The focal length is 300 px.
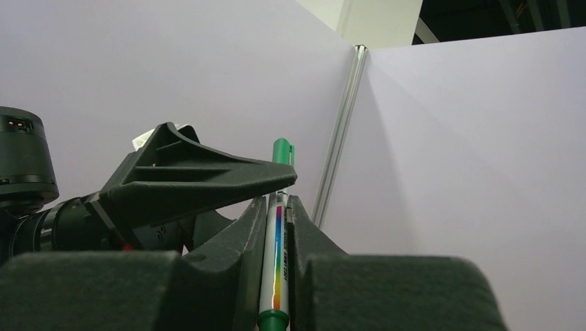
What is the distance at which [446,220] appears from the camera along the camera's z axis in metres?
0.669

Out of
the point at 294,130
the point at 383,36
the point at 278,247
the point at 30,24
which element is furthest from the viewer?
the point at 383,36

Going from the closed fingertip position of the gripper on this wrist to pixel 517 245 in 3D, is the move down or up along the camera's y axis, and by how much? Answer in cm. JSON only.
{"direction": "down", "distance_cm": 14.1}

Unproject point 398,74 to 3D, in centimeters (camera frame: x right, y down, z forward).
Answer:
(29.4, -24.2, 80.5)

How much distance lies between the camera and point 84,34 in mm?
484

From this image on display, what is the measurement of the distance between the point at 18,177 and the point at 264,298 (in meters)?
0.181

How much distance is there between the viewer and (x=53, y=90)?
47.4 centimetres

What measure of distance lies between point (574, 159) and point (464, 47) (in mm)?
327

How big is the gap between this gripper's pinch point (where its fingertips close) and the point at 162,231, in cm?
6.5

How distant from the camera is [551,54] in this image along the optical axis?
1.878 ft

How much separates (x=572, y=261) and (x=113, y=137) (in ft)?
2.769

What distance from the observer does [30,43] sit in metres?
0.446

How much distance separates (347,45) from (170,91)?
537 mm

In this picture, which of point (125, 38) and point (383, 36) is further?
point (383, 36)

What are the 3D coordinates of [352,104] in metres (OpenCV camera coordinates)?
(0.184, -0.177, 0.889)

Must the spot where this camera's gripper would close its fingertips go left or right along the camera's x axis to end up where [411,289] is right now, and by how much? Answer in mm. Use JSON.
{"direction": "right", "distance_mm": 19}

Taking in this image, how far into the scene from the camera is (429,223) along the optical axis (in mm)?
694

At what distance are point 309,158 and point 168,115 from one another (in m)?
0.410

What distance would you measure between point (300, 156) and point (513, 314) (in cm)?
57.1

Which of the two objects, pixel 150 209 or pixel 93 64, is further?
pixel 93 64

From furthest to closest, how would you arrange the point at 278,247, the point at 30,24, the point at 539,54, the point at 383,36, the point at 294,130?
the point at 383,36
the point at 294,130
the point at 539,54
the point at 30,24
the point at 278,247

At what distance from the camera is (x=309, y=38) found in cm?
77.9

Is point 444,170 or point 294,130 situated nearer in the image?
point 444,170

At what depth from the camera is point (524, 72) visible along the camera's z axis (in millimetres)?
598

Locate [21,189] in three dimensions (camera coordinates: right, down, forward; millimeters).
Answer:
(-161, 15, 176)

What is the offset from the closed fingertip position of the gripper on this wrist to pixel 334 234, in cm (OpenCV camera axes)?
(13.6, 19.0, 73.6)

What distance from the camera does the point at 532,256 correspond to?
555 millimetres
